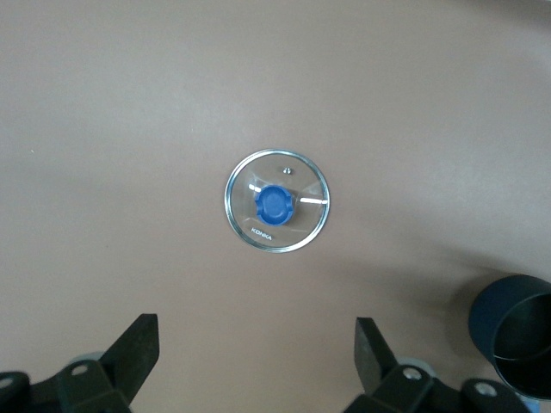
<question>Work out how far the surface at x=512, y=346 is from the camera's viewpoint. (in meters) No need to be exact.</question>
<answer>about 0.55 m</answer>
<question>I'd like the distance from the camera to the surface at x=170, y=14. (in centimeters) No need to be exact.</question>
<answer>about 52 cm</answer>
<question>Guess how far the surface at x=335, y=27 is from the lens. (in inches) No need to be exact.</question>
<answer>about 20 in</answer>
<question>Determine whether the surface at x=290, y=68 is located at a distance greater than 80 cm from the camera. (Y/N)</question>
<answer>N</answer>
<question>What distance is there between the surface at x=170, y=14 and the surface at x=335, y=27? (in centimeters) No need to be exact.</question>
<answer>about 26 cm</answer>
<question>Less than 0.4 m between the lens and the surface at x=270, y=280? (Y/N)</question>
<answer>N</answer>
